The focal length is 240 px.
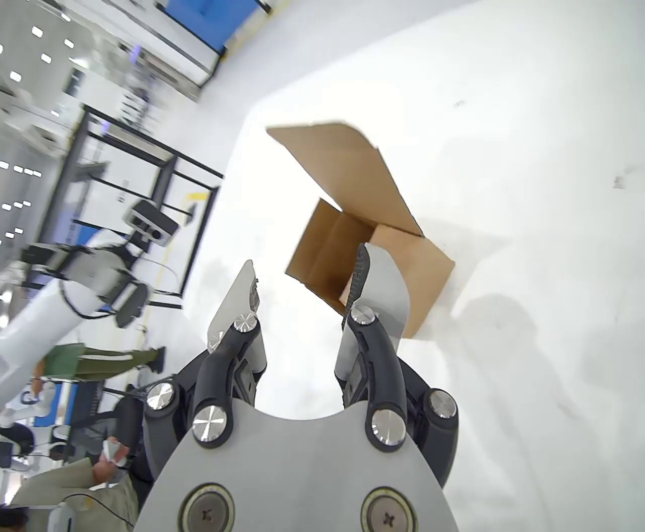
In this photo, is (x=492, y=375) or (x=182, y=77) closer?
(x=492, y=375)

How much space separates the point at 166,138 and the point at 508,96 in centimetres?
483.1

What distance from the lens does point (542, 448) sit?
144 mm

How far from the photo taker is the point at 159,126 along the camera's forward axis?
4.026 meters

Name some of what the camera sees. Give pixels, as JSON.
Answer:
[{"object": "carton", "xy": [362, 237]}]

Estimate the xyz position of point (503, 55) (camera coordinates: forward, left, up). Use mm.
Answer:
(225, -203, 212)

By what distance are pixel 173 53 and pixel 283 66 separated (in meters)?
2.309

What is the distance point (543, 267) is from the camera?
0.170 m

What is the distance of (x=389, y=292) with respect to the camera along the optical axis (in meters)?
0.095

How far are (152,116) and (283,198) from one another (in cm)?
489.5

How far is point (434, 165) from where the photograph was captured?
25.5 centimetres

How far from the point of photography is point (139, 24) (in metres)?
2.875

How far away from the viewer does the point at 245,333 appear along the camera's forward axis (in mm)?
84

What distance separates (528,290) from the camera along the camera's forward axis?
0.572 ft

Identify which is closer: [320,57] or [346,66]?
[346,66]

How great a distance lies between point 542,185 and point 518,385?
0.158 m

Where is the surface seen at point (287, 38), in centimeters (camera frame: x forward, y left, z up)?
(232.0, 21.4, 222.5)

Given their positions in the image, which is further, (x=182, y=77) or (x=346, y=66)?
(x=182, y=77)
